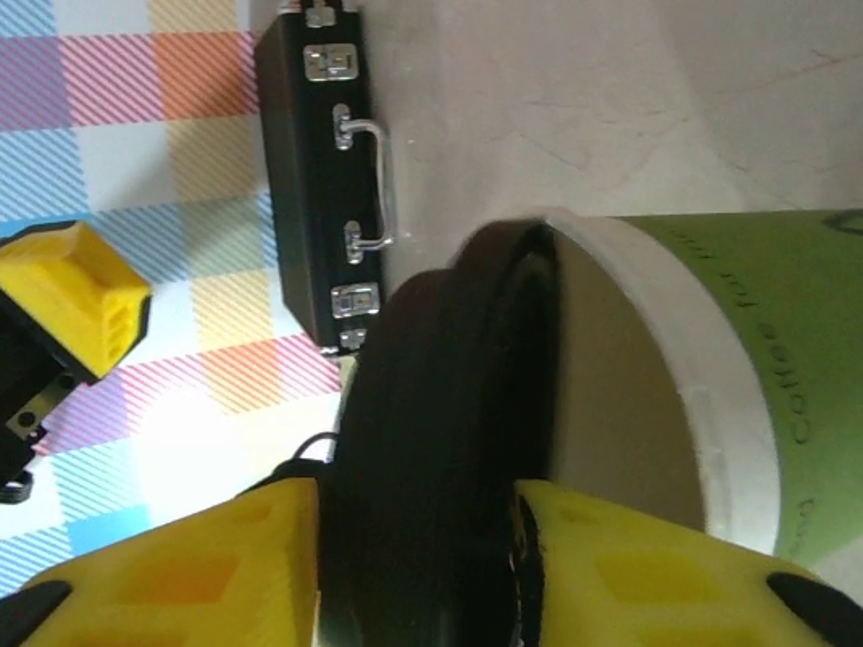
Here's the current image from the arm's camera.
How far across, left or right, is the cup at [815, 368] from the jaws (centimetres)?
right: 6.3 centimetres
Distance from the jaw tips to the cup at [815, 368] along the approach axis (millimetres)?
15 millimetres
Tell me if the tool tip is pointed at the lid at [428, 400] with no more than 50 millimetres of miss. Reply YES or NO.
YES
